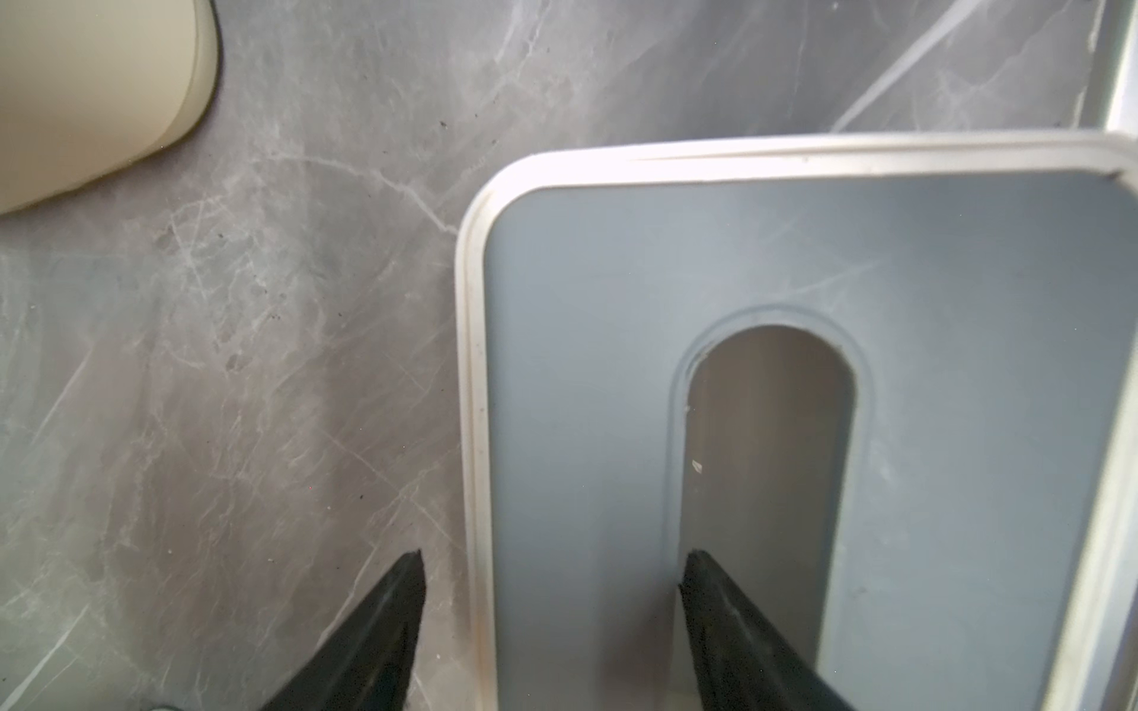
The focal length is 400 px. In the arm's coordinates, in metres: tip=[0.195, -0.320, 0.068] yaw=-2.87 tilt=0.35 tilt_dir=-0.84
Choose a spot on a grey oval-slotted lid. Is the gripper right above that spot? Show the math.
Grey oval-slotted lid: pixel (923, 277)
Going straight down, the gripper lands at: (580, 471)
Gap right in the image: about 0.069 m
Gap up in the image: about 0.066 m
Image right, in the arm's axes = (cos(yaw), sin(yaw)) = (cos(-2.87), sin(-2.87)) = (-0.963, -0.268)
Image up, in the arm's axes = (-sin(yaw), cos(yaw)) = (0.268, -0.963)
Move = gap right * image right + gap up * image up = 0.069 * (-0.963, -0.268) + 0.066 * (0.268, -0.963) = (-0.049, -0.082) m
Goal = tip + move = (0.195, -0.320) + (-0.049, -0.082) = (0.146, -0.402) m
Distance to move = sqrt((-0.049)^2 + (-0.082)^2) = 0.096 m
Lined up (within 0.02 m)? 0.096 >= 0.02, so no
